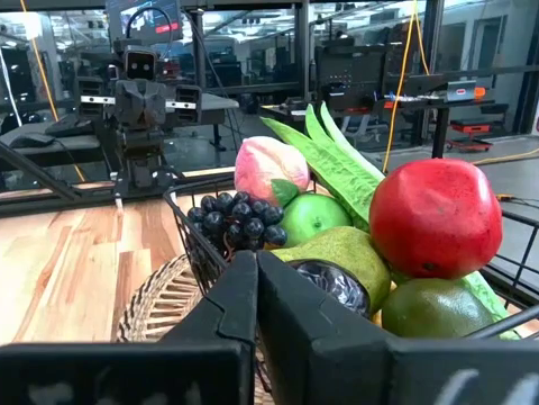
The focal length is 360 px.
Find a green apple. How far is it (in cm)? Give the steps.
Pixel: (316, 214)
Edges: (282, 226), (340, 205)
Size in the image = sqrt((340 - 282)^2 + (226 - 205)^2) = 62 px
True size ≈ 5.7 cm
Depth = focal length * true size / size in the image = 360 * 5.7 / 62 = 33.1 cm
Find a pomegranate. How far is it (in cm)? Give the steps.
Pixel: (436, 213)
Edges: (435, 159), (435, 277)
Size in the image = 277 - 159 = 118 px
True size ≈ 7.4 cm
Depth = focal length * true size / size in the image = 360 * 7.4 / 118 = 22.6 cm
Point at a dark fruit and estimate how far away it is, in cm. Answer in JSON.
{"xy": [276, 236], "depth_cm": 31.2}
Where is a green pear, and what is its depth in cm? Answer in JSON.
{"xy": [341, 245], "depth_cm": 24.6}
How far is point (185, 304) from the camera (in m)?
0.39
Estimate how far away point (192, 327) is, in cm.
6.1
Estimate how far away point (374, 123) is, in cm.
351.8
